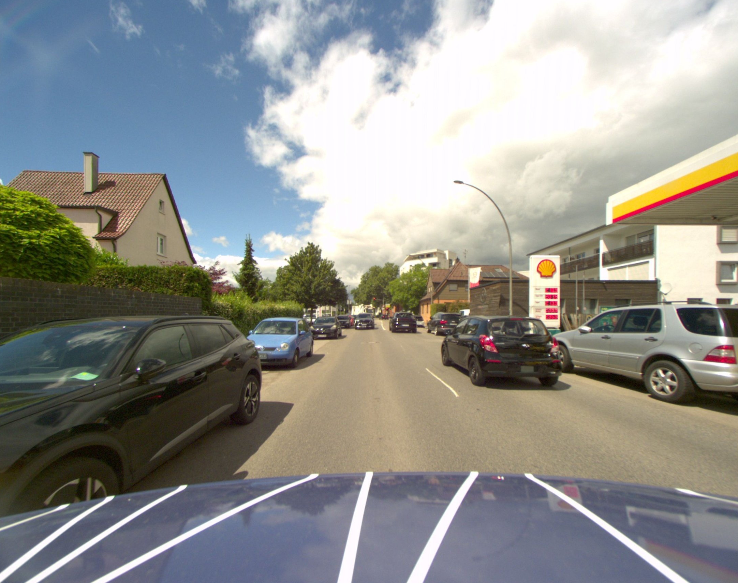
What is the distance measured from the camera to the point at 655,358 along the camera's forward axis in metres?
5.44

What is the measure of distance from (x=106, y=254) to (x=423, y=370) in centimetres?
1210

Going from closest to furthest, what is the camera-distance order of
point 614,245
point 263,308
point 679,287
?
point 263,308 → point 679,287 → point 614,245

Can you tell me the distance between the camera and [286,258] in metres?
34.2

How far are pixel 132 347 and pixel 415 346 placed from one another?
44.4ft

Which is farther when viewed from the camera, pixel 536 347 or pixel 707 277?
pixel 707 277

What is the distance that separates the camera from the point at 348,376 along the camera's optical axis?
8.28m

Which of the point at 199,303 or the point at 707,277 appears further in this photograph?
the point at 707,277

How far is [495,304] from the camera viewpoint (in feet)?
75.1

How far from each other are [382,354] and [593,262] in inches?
1028

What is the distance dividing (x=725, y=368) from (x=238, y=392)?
707cm

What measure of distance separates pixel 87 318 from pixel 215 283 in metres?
10.3

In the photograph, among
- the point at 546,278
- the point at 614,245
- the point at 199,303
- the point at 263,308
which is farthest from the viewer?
the point at 614,245

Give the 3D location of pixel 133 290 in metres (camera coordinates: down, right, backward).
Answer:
(0.00, -7.47, -9.93)

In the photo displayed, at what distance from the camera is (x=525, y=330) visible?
5.54 m

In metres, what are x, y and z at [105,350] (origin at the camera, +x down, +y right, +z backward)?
(0.50, -2.20, -2.56)

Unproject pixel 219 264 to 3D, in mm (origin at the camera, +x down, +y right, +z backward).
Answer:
(-1275, -7365, -15418)

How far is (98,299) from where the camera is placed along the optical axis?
6316mm

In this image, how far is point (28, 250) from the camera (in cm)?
584

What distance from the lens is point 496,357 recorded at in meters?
5.38

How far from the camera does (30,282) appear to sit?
19.2 feet

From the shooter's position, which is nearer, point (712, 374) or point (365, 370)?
point (712, 374)

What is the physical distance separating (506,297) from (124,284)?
2108 cm
